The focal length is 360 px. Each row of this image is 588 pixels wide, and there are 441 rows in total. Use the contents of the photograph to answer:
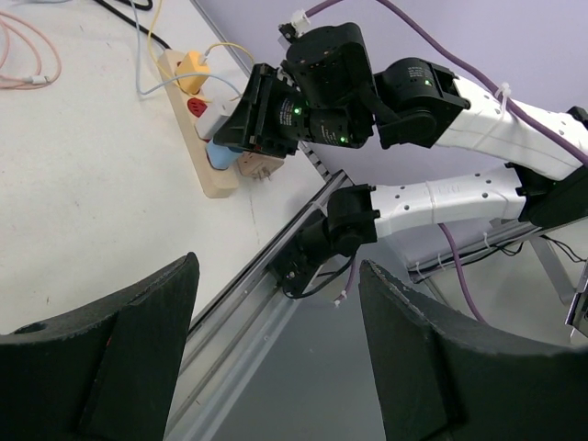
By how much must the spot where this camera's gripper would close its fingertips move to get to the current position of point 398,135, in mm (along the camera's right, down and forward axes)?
(111, -104, 207)

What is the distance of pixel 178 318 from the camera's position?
0.406ft

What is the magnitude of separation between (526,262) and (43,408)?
38.33 inches

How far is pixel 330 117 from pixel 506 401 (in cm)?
35.1

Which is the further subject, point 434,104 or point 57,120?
point 57,120

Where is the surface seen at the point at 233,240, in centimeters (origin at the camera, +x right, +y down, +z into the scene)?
(-8.5, 2.5, 52.0)

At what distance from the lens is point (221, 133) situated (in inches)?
18.57

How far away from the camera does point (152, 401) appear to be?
101 millimetres

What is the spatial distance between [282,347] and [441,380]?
1.470 feet

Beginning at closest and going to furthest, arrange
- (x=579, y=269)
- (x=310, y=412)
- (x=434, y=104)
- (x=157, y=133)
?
(x=434, y=104) → (x=310, y=412) → (x=157, y=133) → (x=579, y=269)

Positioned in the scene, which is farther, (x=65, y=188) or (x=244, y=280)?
(x=244, y=280)

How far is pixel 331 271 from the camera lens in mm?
633

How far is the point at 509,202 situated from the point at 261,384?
1.260ft

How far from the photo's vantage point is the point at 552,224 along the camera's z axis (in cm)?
46.7

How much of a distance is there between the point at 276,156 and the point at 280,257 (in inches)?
6.45

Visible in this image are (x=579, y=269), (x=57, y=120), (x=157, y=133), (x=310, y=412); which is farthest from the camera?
(x=579, y=269)

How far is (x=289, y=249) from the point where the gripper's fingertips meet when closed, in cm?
41.9

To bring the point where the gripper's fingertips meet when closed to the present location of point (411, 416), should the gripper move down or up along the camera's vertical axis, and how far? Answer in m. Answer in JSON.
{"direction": "down", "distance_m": 0.029}

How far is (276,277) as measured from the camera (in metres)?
0.536

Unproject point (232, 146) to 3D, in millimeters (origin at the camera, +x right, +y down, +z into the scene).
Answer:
(-77, -99, 466)

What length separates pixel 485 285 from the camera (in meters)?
0.904

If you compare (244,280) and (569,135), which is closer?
(569,135)

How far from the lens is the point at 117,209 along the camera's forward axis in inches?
16.43

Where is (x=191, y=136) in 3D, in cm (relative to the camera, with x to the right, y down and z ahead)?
(-14.9, -12.7, 52.9)

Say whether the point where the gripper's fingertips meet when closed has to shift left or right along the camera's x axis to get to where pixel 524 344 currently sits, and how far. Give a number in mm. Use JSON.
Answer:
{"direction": "right", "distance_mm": 48}

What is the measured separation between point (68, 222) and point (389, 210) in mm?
381

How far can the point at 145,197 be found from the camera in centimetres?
45.0
